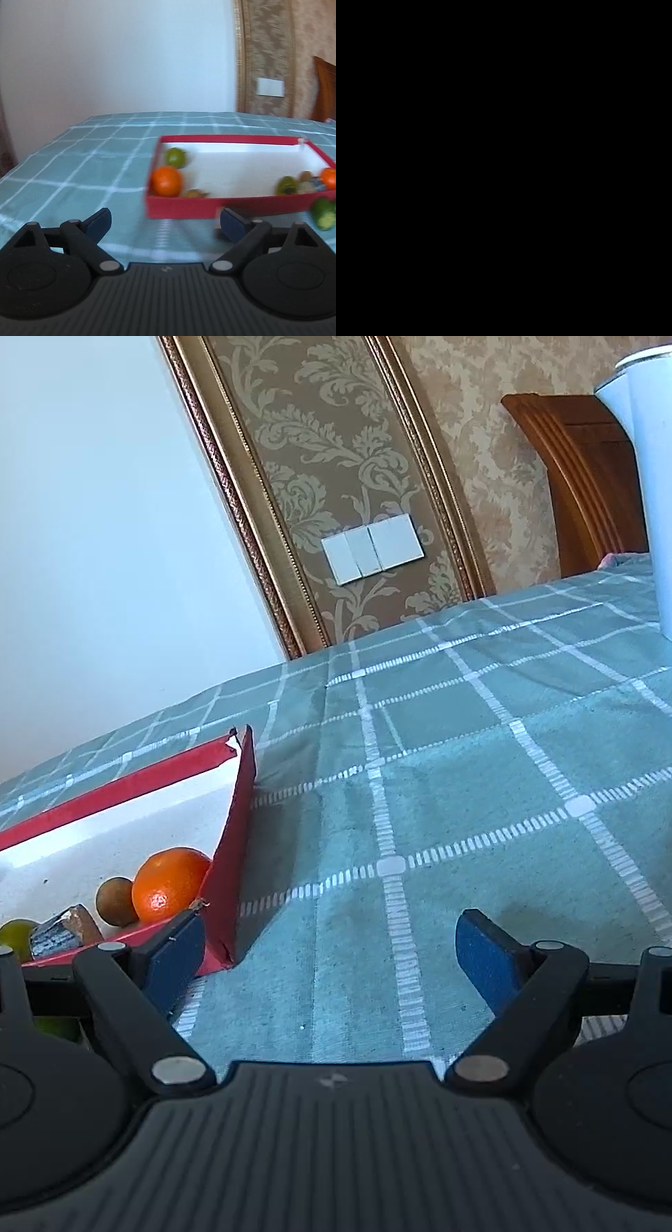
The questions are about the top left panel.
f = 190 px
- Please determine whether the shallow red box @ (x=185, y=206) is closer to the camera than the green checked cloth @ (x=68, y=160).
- Yes.
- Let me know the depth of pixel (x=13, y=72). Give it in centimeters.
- About 64.5 cm.
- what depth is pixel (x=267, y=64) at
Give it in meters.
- About 0.767 m.
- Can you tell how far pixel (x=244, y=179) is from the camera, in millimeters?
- About 277 mm.
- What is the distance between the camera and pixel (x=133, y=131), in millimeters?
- About 508 mm.
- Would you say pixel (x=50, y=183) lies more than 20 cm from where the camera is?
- Yes.
